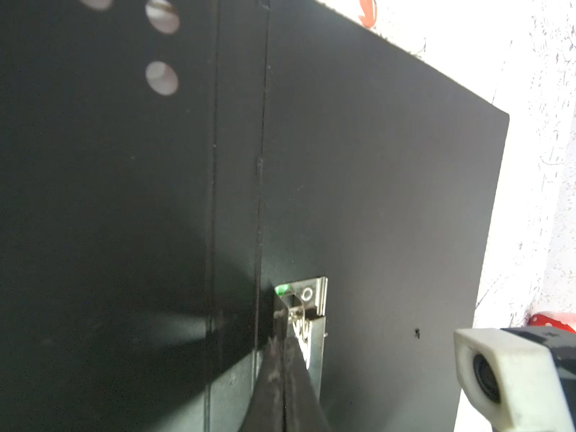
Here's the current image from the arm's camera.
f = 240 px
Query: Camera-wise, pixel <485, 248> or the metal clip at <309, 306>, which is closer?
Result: the metal clip at <309, 306>
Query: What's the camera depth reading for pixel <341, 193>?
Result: 0.112 meters
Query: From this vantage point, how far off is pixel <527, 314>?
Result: 0.444 meters
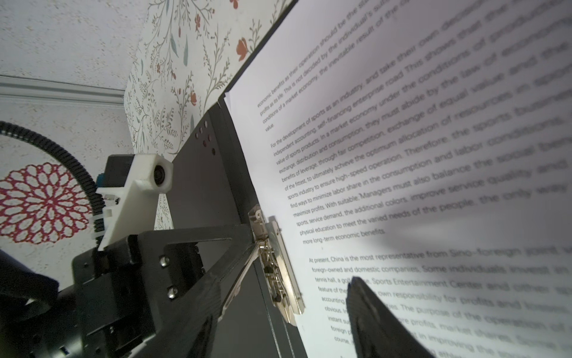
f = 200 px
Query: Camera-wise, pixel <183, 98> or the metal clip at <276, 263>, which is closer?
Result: the metal clip at <276, 263>
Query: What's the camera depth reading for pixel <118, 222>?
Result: 0.145 meters
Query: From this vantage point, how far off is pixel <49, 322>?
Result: 0.129 meters
